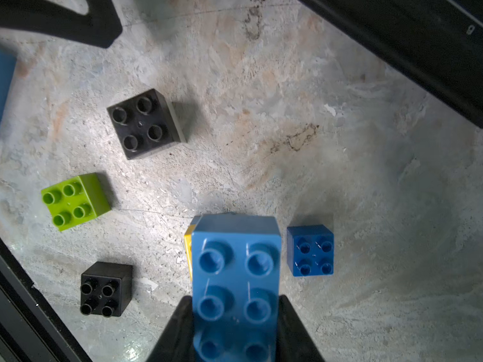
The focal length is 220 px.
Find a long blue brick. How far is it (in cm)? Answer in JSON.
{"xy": [237, 242], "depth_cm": 7.3}
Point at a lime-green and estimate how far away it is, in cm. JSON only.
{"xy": [74, 199], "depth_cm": 15.8}
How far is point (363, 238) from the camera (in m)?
0.186
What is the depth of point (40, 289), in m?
0.189
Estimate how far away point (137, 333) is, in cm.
19.9
